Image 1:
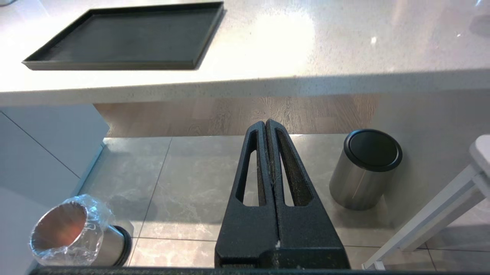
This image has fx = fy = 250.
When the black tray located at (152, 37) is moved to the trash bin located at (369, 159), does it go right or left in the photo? Right.
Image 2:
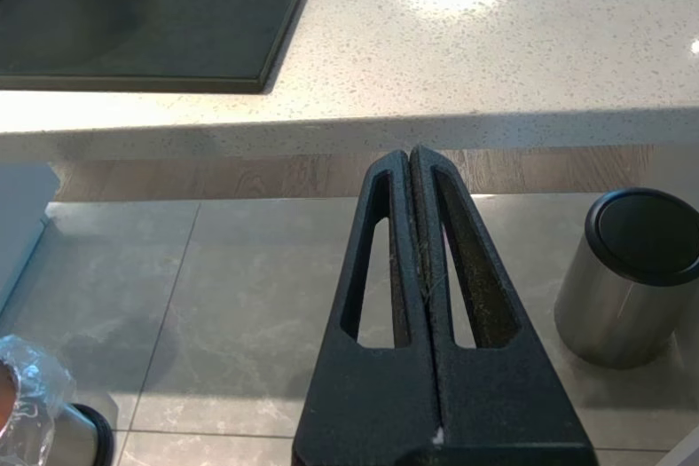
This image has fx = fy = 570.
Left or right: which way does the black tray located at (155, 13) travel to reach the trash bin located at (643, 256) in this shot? Right.
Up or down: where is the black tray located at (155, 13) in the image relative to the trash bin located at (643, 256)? Up.
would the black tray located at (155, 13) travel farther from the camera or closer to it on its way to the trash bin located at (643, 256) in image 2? Farther.
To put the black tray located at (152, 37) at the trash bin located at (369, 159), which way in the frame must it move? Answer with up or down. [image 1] Down.
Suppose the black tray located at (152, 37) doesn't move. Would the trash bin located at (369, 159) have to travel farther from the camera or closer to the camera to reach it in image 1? Closer.
